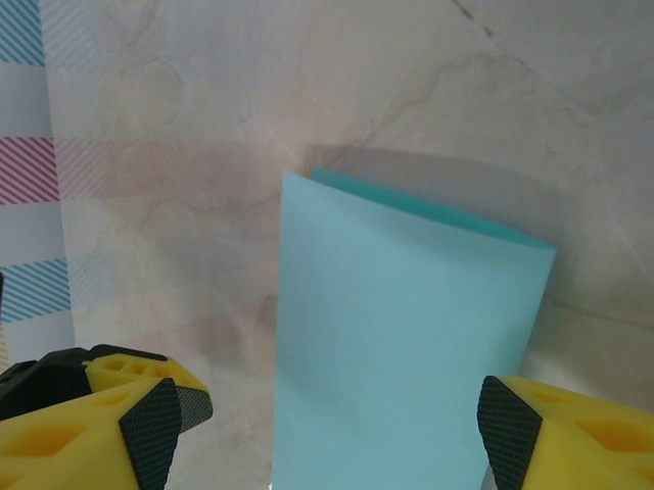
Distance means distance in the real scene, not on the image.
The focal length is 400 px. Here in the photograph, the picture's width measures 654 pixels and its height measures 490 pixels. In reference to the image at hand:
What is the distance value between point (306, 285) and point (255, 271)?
0.133ft

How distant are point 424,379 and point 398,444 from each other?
1.22 inches

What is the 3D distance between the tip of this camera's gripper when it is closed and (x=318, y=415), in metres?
0.087

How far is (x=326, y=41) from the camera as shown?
13.9 cm

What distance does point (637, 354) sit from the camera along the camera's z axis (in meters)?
0.087

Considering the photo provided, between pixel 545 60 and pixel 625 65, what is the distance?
16 mm

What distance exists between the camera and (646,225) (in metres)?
0.082

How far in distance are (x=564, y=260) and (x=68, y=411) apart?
0.360 feet

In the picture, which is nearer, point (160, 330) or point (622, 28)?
point (622, 28)

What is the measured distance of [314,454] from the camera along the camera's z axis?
17.9 cm

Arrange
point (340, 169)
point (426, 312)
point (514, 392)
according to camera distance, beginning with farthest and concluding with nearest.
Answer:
point (340, 169) → point (426, 312) → point (514, 392)

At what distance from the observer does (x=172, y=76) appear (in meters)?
0.228

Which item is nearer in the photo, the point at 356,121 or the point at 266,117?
the point at 356,121

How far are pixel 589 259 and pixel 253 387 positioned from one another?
172mm

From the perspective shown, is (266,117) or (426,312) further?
(266,117)

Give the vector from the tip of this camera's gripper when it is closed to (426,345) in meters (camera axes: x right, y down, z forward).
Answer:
(0.031, -0.005, 0.030)

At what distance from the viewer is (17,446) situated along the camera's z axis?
0.215 feet

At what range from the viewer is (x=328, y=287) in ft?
0.501

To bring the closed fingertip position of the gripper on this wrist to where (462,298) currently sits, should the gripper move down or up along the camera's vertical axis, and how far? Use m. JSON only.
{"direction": "up", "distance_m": 0.021}

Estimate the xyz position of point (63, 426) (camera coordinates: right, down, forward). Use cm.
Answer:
(-4.5, 3.2, 7.0)

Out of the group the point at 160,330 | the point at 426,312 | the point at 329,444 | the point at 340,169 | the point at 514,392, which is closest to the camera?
the point at 514,392

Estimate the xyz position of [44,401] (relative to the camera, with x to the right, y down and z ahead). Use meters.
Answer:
(-0.133, 0.075, 0.191)

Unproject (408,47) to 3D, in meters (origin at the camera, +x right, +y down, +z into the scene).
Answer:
(0.025, -0.058, 0.116)

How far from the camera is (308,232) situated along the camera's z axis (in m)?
0.156

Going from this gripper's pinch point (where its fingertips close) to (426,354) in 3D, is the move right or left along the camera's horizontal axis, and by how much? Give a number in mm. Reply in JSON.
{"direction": "right", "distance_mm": 31}

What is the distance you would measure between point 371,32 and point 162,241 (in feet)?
0.672

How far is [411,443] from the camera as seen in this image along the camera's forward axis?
13.4 cm
